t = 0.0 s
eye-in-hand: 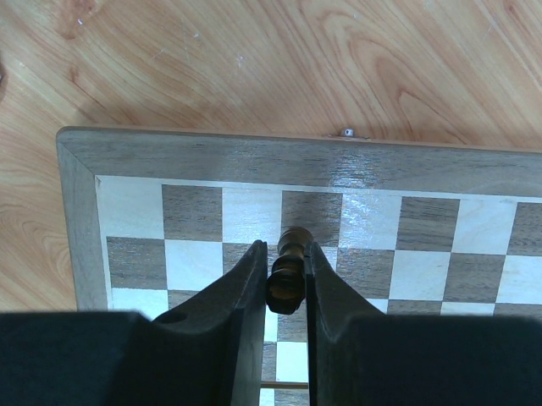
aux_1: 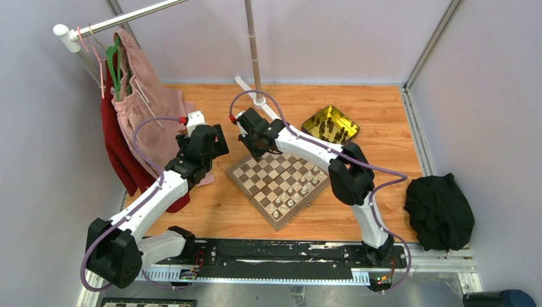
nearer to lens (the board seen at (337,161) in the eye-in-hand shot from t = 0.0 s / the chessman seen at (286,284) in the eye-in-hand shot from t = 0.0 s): The chessman
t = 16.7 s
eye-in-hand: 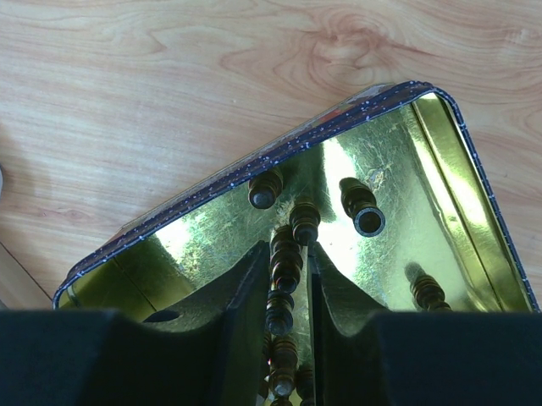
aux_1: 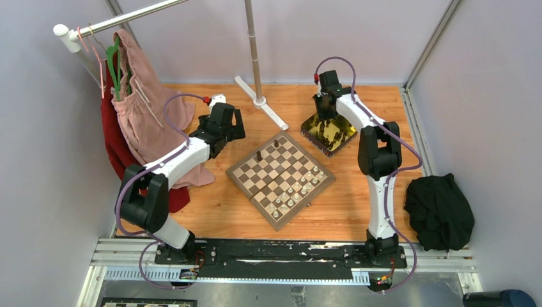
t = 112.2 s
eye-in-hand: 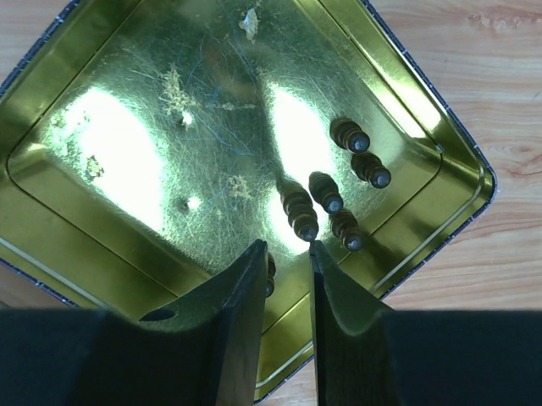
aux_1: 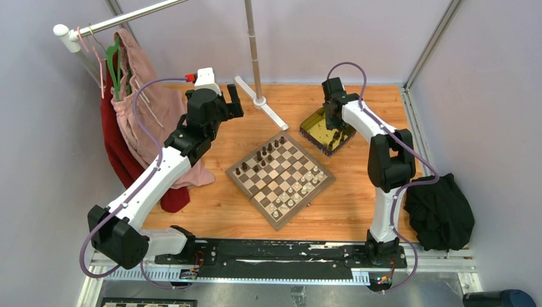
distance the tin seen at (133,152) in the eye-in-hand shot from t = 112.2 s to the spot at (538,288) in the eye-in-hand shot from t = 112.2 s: 28.0 centimeters
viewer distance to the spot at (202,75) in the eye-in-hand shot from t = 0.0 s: 19.6 centimeters
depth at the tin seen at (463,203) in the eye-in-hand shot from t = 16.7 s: 17.3 centimeters
